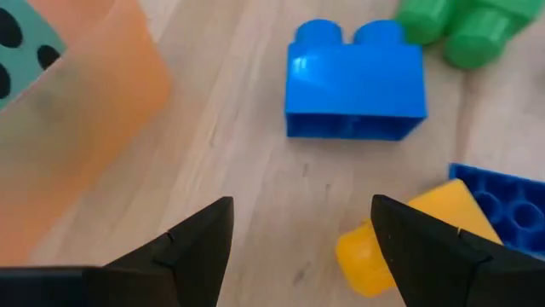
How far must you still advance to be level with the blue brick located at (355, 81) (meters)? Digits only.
0.043
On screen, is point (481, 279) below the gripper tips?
yes
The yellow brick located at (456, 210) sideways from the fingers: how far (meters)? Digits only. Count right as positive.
0.062
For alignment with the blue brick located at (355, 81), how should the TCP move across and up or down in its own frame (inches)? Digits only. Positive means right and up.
1.2, 1.7
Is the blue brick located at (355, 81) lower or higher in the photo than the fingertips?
higher
